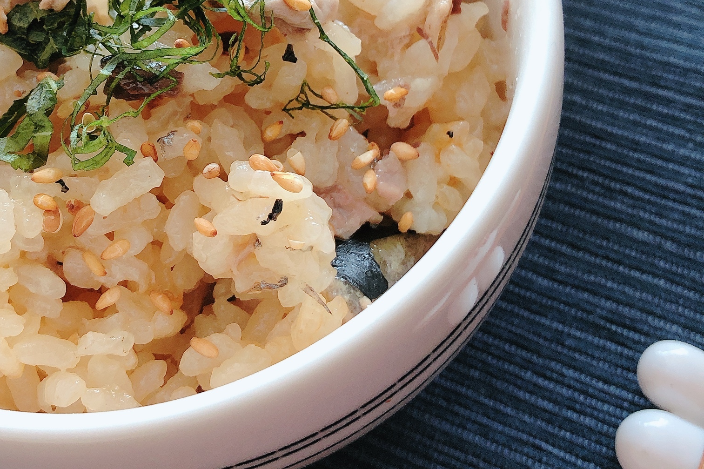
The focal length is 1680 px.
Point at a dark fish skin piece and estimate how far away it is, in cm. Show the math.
Pixel: (378, 261)
Edges: (337, 272), (433, 242)
Size in pixels = sqrt((433 - 337)^2 + (272 - 242)^2) = 101 px
True size ≈ 1.4 cm
Distance from the camera = focal length * true size / size in pixels = 1680 * 1.4 / 101 = 23.3 cm
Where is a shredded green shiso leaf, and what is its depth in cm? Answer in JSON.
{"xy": [144, 42], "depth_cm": 23.7}
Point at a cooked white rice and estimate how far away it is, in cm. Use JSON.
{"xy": [144, 230], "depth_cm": 23.1}
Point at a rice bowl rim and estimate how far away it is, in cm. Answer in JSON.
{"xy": [285, 372], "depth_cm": 20.1}
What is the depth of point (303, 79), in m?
0.24
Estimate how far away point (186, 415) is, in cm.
20.0
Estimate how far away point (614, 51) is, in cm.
28.0
